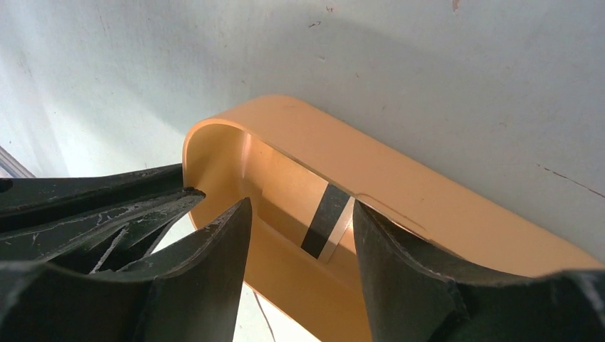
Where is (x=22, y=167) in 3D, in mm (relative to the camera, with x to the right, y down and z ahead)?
(-497, -6, 535)

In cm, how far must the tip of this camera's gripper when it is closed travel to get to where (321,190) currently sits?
1.8

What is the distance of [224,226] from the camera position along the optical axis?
0.343 ft

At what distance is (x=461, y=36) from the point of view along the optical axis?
0.101 metres

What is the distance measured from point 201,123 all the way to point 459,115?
101mm

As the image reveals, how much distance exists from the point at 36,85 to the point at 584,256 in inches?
17.76

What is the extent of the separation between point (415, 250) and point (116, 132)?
0.275 m

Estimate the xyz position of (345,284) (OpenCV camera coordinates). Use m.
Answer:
(0.023, 0.065, 0.177)

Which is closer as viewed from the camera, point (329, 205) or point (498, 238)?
point (498, 238)

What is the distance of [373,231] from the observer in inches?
4.27

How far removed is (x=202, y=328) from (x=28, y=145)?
0.533m

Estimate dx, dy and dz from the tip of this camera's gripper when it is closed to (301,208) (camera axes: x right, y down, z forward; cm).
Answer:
(-0.1, 0.4, 2.6)

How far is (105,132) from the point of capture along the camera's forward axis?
28.1cm

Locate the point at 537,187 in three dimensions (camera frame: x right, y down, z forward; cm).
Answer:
(8.4, 0.6, 11.0)

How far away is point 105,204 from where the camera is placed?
14.3 cm

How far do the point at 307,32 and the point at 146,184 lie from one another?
103mm

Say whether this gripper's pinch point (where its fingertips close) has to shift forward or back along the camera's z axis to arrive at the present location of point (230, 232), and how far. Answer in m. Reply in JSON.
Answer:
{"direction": "back", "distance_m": 0.044}

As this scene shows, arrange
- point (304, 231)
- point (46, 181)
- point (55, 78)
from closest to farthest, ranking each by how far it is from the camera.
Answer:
point (46, 181) < point (304, 231) < point (55, 78)

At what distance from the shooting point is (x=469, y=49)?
0.332 feet

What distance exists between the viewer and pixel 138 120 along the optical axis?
239mm

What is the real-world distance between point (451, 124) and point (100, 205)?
0.157 m

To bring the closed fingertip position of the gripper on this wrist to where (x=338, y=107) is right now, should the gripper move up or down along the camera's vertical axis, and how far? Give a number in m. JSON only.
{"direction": "up", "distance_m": 0.045}

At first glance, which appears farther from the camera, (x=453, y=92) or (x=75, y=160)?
(x=75, y=160)

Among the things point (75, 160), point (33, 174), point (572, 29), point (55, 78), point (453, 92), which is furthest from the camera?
point (33, 174)

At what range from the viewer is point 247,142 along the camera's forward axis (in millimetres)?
172

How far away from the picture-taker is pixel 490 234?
3.99 inches
